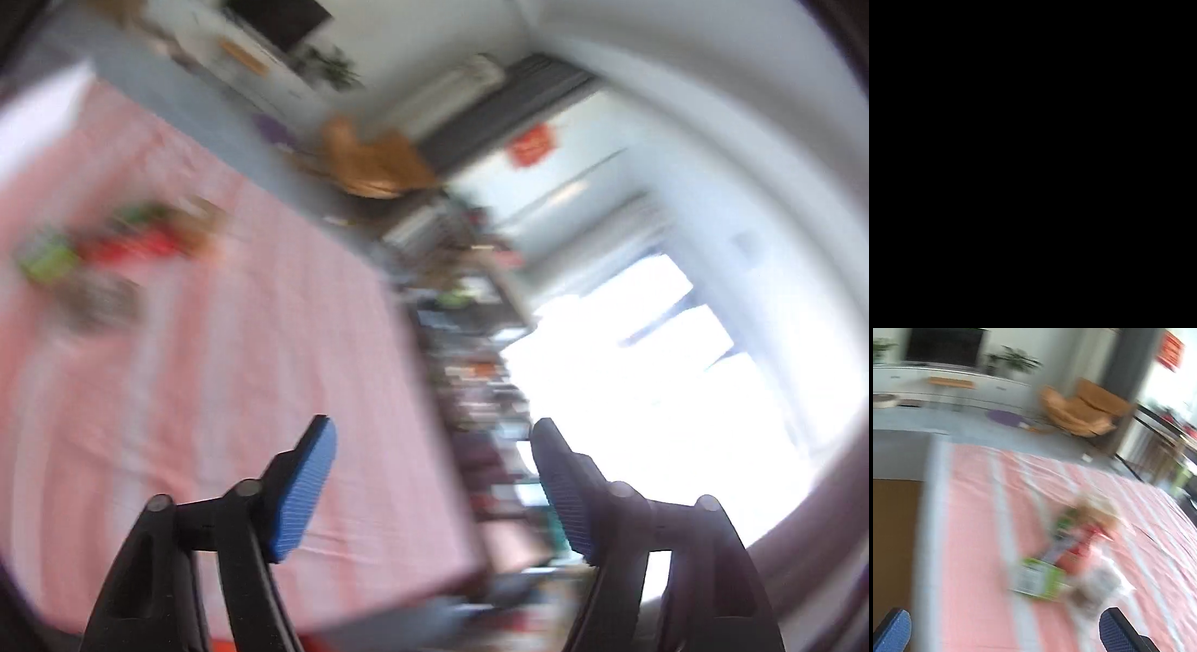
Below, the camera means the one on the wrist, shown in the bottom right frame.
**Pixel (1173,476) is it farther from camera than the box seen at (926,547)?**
Yes.

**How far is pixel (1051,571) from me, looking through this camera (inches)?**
Around 12.7 in.

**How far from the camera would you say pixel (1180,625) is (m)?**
Around 0.341 m.

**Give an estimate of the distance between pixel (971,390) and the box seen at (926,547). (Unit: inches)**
Around 104.0 in.

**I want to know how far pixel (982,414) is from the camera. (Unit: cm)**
Around 254.5 cm.

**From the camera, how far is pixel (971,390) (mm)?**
Around 2588 mm.

